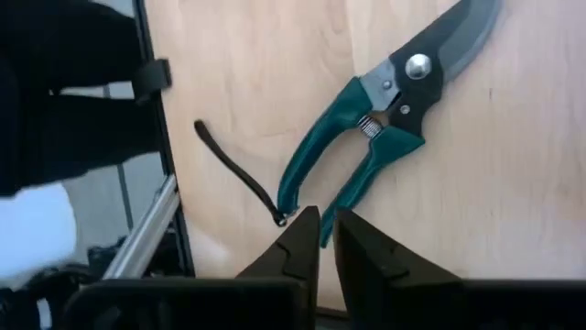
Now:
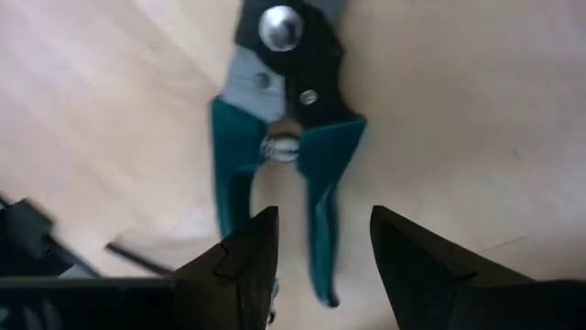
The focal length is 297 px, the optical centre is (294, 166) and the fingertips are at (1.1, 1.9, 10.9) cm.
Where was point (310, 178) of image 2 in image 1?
[372, 153]
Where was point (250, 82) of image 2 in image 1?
[380, 81]
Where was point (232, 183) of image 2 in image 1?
[324, 133]
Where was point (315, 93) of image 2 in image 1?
[409, 109]
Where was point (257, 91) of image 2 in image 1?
[381, 89]
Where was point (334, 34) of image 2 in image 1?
[441, 87]
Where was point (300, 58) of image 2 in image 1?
[416, 87]
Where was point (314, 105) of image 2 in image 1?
[404, 115]
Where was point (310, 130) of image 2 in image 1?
[392, 127]
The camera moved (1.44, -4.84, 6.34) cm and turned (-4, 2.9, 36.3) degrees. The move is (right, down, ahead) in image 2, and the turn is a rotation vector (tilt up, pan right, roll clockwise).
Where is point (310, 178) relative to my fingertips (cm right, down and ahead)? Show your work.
In image 1: (372, 153)
Lens distortion: small
With the camera's turn undone = (372, 153) rotated by (4, -2.9, -36.3) degrees = (329, 95)
Shift in y = 95 - 178 = -83 px
Pixels from centre = 95 - 166 = -71 px
Depth = (focal length · move down - pixels from centre · move ahead) / shift = (297 · (-4.84) - (-71) · 6.34) / (-83) = (-1437.48 - (-450.14)) / (-83) = -987.34 / (-83) = 11.9 cm
Right of the camera = (x - centre x) · depth / focal length = (310 - 294) · 11.9 / 297 = 0.6 cm
Down from the camera = (y - centre y) · depth / focal length = (178 - 166) · 11.9 / 297 = 0.5 cm
From the fingertips = (right, down, depth) - fingertips = (0.6, 0.5, 11.9) - (1.1, 1.9, 10.9) = (-0.5, -1.4, 1.0) cm
Is that point where the fingertips would close? maybe
